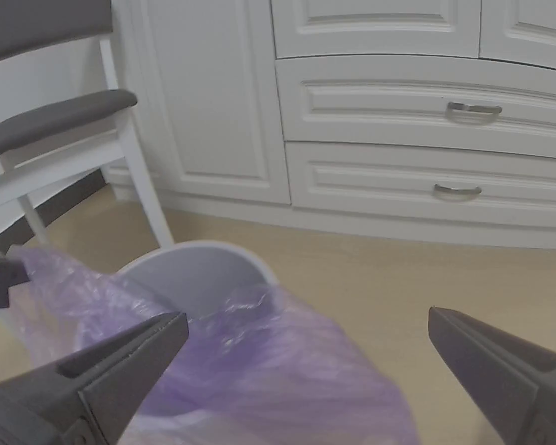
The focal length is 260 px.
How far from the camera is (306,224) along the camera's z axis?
713 millimetres

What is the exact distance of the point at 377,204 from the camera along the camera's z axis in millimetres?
588

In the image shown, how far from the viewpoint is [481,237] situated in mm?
540

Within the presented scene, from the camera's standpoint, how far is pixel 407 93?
1.359ft

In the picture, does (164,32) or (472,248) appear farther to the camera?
(472,248)

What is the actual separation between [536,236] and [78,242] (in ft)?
4.52

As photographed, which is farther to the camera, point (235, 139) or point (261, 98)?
point (235, 139)

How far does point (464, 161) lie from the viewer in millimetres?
449

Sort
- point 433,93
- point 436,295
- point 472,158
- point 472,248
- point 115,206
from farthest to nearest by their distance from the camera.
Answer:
point 115,206 → point 472,248 → point 436,295 → point 472,158 → point 433,93

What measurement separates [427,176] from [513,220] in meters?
0.26

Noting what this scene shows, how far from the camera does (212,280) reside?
36.4 cm

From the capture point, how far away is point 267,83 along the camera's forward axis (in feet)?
1.66

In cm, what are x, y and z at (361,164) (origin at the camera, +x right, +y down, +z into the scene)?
(18.5, -12.6, 54.6)

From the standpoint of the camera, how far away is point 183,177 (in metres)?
0.77

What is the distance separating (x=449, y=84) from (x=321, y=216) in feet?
1.41

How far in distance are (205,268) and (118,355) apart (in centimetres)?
29.9

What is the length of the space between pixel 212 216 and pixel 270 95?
1.477ft

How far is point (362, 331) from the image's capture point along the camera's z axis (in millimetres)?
455

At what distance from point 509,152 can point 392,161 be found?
0.25 metres

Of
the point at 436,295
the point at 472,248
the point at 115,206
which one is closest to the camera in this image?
the point at 436,295

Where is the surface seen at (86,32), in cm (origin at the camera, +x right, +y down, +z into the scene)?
(-48.2, -43.4, 44.7)

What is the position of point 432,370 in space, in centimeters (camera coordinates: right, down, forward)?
(25.0, 25.7, 36.6)
